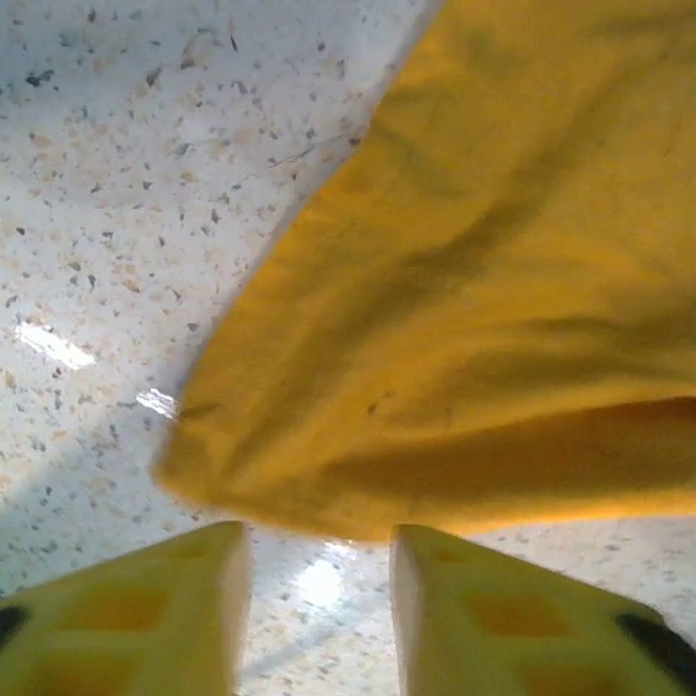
Give the up/down error between the gripper's forward axis and the yellow cloth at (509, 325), measured in the wrist camera view.
Answer:
Moving 0.5 cm up aligns it.
The yellow cloth sideways from the fingers: how far?
Answer:
5.4 cm to the right, roughly.
How deep is the yellow cloth relative to the fingertips, in the gripper's pointing direction?
Answer:
Looks like 7.9 cm.
